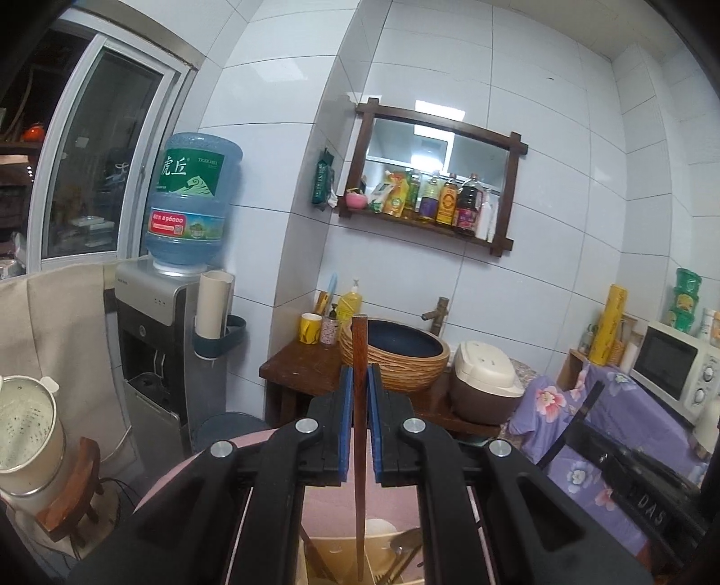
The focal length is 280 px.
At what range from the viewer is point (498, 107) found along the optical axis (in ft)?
3.07

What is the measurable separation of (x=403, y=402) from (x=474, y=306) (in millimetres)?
1154

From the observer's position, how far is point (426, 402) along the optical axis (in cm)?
82.4

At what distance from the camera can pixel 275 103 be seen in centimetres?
72.6

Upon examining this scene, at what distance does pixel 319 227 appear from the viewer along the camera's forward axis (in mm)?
1074

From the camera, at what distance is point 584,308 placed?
1032 mm

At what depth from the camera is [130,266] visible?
622 mm

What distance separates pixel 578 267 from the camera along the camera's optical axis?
100.8 cm

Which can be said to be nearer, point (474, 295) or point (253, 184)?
point (253, 184)

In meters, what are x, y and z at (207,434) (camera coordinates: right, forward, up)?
(-0.536, 0.778, -0.466)

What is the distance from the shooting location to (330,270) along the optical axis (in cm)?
121.5

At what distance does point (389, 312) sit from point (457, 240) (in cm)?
43.2

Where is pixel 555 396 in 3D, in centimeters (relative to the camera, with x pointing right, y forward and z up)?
(65.3, 71.3, -31.7)

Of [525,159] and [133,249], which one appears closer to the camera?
[133,249]

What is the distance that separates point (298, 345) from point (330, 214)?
0.57m

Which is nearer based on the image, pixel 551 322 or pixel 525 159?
pixel 525 159

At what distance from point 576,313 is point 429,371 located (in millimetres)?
895

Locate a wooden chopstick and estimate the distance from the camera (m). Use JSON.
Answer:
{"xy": [359, 450], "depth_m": 0.113}
